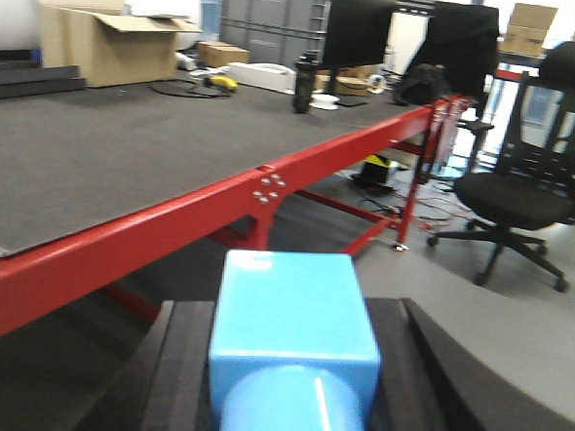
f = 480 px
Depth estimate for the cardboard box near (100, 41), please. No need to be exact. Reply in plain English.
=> Roughly 6 feet from the viewpoint.
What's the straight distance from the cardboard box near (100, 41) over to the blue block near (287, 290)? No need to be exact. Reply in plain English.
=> They're about 6 feet apart.
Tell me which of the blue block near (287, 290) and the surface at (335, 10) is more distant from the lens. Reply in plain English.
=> Farther: the surface at (335, 10)
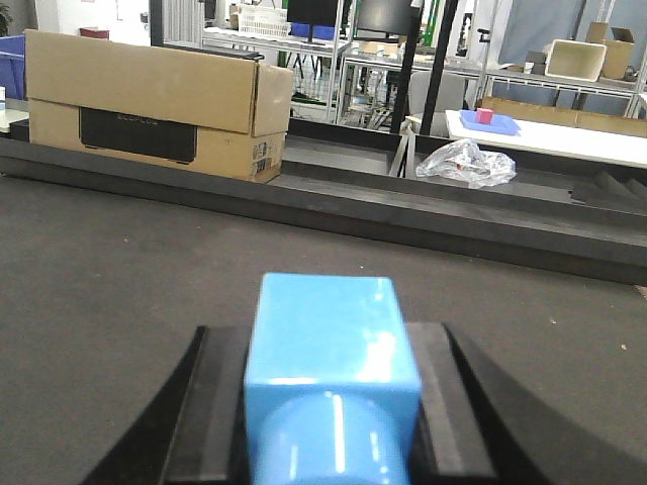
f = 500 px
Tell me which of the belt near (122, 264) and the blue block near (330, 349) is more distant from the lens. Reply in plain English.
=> Farther: the belt
